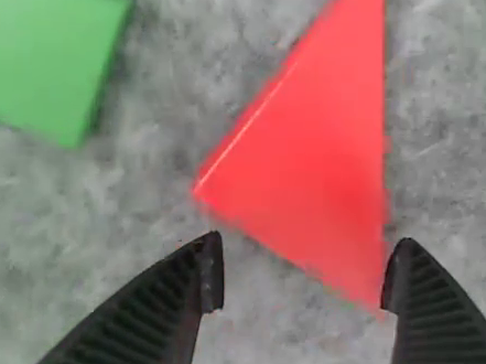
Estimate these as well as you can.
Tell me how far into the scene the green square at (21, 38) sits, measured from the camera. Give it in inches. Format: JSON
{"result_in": 4.3}
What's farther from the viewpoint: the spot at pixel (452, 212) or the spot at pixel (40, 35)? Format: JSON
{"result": "spot at pixel (452, 212)"}
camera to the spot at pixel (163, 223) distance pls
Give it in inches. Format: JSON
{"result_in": 5.6}
